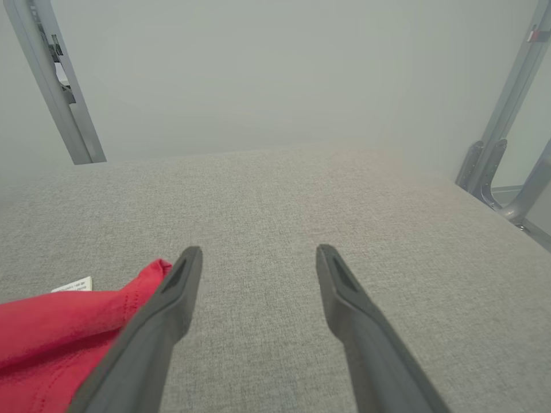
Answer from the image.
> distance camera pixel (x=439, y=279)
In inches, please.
about 8.0in
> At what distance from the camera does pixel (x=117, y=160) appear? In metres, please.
about 0.647m
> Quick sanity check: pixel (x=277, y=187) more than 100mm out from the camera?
yes
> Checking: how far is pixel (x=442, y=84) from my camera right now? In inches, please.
about 26.9in
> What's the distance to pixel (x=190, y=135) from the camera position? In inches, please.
about 25.5in
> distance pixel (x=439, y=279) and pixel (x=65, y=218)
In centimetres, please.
about 30.9cm
